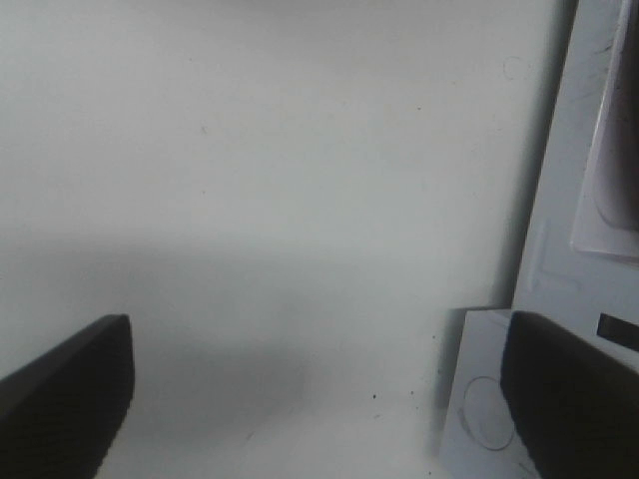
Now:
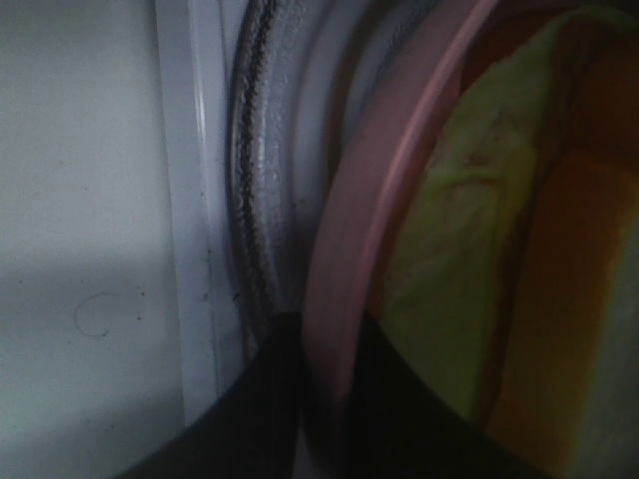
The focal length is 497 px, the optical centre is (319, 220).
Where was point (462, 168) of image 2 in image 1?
out of view
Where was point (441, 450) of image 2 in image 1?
on the gripper
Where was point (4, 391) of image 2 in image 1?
[473, 84]
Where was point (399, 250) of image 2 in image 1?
out of view
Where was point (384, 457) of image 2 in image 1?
on the gripper
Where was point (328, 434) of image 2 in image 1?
out of view
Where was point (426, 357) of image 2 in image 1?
out of view
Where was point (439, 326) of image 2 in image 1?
out of view
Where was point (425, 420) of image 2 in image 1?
on the gripper
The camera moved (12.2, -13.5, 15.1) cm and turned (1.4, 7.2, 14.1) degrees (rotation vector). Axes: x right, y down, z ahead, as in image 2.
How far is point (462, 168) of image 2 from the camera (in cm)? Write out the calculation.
Match in image 1: out of view, so can't triangulate
Depth ≈ 11.9 cm
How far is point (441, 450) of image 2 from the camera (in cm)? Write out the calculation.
Match in image 1: it moves with the camera, so can't triangulate
Depth ≈ 6.5 cm
